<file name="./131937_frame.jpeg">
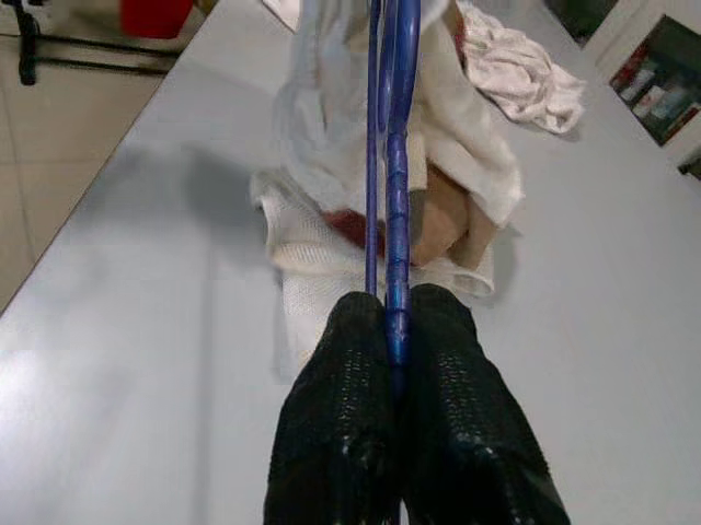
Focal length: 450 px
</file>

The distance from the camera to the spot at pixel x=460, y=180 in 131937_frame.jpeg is 263 mm.
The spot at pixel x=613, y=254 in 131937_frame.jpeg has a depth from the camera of 443 mm.
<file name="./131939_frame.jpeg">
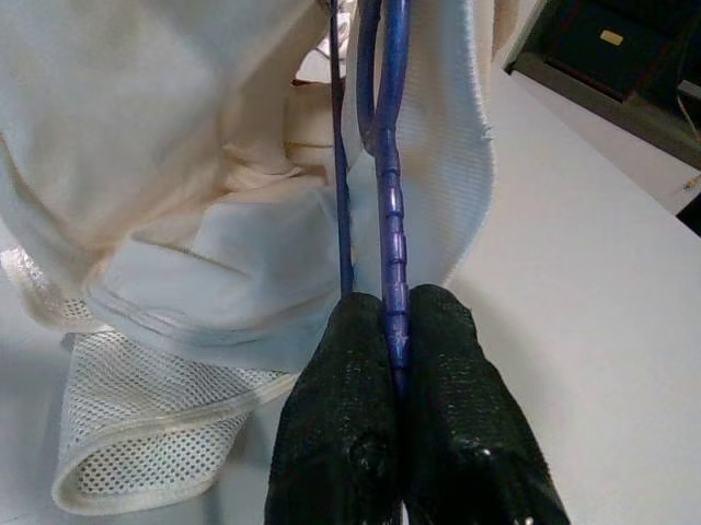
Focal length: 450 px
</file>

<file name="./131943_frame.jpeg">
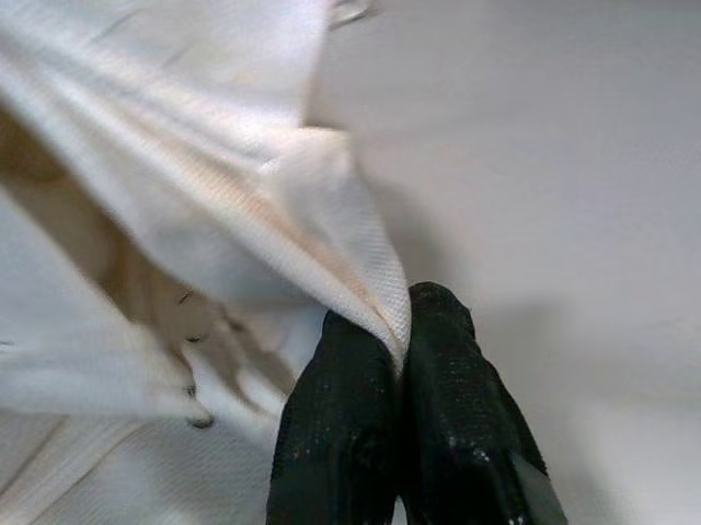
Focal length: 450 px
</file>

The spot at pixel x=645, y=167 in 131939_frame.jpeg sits 1052 mm from the camera.
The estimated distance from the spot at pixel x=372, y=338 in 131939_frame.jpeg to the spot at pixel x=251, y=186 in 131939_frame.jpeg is 147 mm.
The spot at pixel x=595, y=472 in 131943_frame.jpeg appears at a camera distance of 126 mm.
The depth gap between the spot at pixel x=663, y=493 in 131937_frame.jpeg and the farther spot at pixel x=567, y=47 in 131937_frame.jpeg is 659 mm.
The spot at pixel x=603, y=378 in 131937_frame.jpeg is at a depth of 320 mm.
